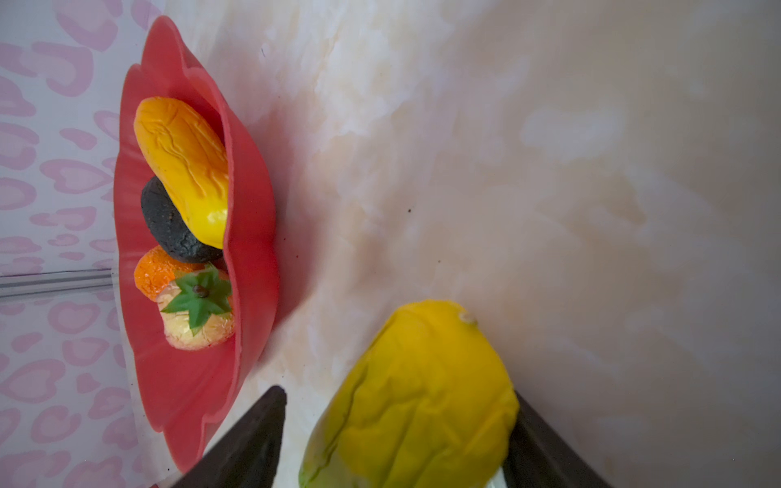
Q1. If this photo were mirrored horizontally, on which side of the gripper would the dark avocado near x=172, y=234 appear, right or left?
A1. right

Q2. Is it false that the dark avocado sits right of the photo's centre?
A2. yes

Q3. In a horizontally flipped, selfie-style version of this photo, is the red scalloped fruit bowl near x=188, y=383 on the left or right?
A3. right

